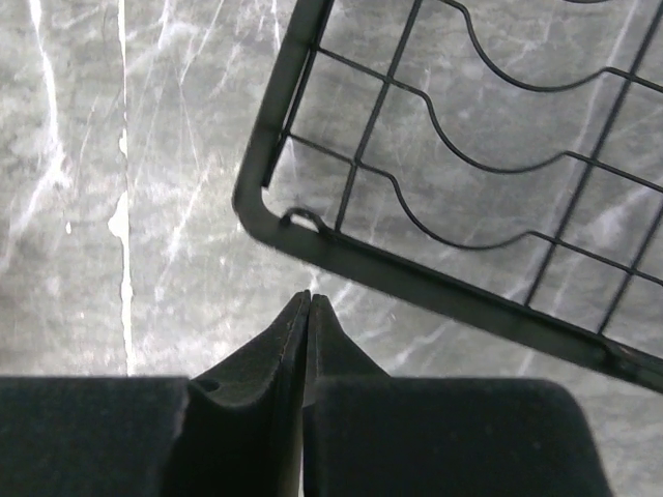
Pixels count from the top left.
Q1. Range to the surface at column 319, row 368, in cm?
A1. 8 cm

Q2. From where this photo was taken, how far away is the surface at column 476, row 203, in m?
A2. 0.21 m

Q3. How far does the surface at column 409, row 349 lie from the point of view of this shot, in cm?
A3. 23 cm

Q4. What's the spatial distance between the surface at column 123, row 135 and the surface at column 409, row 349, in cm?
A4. 17 cm

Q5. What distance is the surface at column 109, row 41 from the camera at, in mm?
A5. 201 mm

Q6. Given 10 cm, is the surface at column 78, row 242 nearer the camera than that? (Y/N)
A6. N

